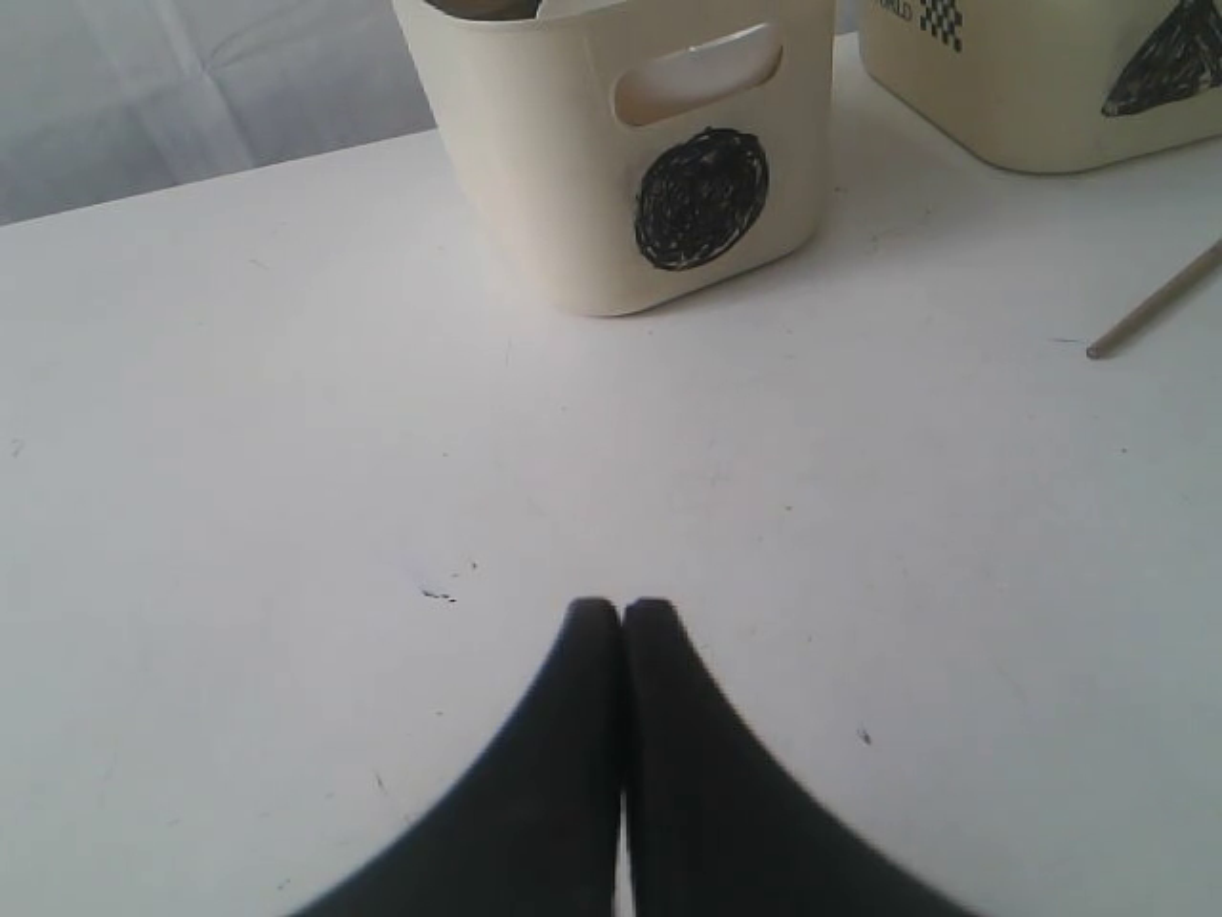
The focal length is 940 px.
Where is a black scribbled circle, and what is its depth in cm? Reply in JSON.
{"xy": [701, 195], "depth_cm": 42.0}
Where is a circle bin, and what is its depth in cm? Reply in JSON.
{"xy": [625, 195], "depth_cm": 40.6}
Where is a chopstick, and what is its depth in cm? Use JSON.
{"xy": [1173, 291], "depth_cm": 39.8}
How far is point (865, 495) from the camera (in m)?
0.334
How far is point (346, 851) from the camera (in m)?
0.261
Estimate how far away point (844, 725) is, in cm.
26.5
